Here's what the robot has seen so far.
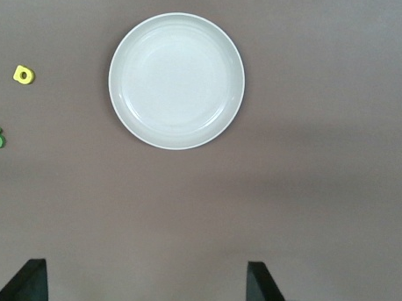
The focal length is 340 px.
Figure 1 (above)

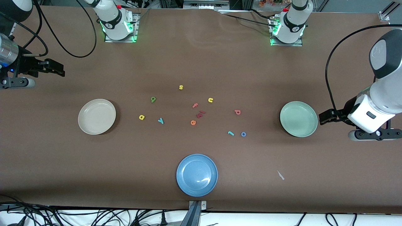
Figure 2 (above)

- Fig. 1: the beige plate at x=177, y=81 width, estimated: 20 cm
